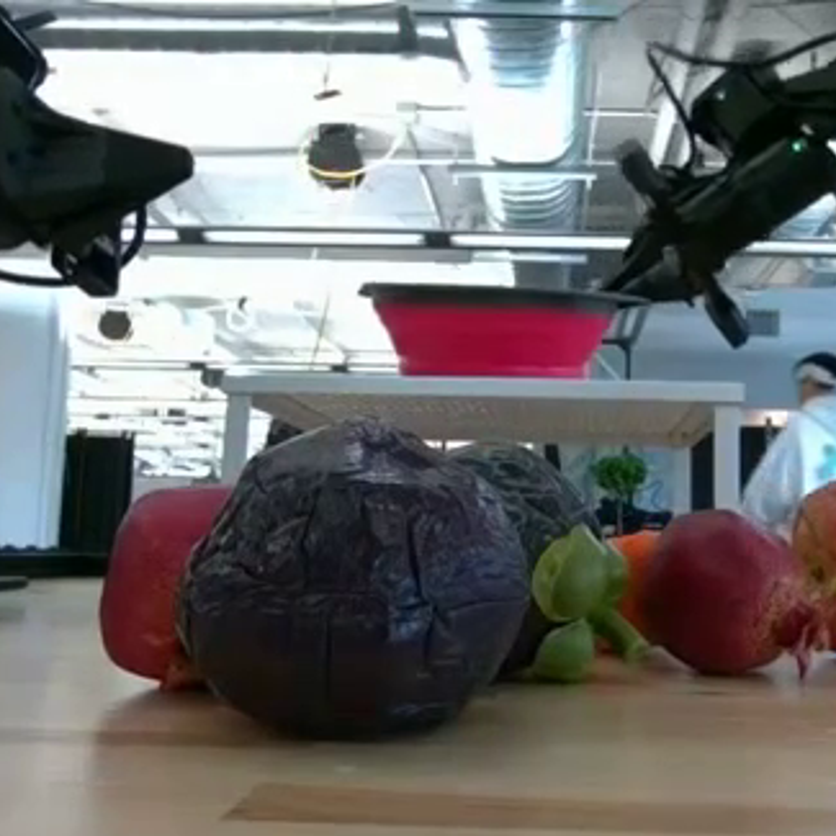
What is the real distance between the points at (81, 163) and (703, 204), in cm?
43.1
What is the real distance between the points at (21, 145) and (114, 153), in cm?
3.7
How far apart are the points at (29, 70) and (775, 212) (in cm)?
48.8
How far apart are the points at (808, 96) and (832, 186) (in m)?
0.068
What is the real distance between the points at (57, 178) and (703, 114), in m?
0.497
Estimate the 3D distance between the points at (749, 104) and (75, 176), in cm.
49.0
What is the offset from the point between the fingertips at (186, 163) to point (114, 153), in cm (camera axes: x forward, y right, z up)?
-1.3, -2.8, 0.0
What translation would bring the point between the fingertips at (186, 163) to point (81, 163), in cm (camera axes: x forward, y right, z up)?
-1.6, -4.1, -0.6
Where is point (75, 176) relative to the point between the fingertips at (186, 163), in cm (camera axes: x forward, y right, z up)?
-2.0, -4.1, -1.3
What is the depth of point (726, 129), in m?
0.668
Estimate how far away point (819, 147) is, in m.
0.623
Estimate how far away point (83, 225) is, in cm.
40.0
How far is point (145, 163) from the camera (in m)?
0.386
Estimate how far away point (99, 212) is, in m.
0.397
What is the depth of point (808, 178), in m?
0.629
